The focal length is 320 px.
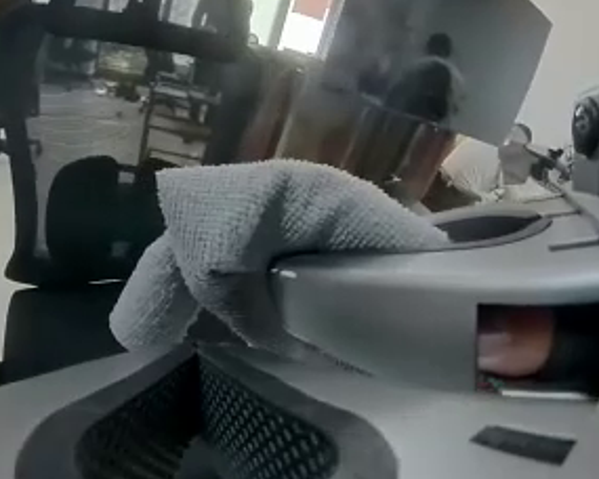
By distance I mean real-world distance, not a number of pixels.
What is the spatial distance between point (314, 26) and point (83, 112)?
456.4cm

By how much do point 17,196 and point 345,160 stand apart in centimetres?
138.9

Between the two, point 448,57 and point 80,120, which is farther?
point 448,57

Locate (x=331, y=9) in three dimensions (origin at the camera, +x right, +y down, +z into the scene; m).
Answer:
(0.638, -3.198, 3.906)

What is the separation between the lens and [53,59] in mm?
337

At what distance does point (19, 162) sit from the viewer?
376mm

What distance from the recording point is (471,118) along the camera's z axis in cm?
133.5

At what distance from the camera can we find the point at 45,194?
43.2 centimetres

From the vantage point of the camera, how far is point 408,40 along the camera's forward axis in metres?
1.000

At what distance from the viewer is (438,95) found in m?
1.191

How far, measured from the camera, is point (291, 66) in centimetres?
124.1

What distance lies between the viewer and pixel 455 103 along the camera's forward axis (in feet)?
4.101

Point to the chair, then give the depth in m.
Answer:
(78, 179), 0.462 m

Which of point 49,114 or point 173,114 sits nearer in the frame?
point 49,114

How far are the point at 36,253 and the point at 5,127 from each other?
0.830 ft

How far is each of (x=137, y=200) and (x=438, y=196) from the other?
2.148 m

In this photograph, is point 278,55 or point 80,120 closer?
point 80,120

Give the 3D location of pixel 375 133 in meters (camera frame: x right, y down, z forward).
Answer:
(0.362, -0.472, 1.445)
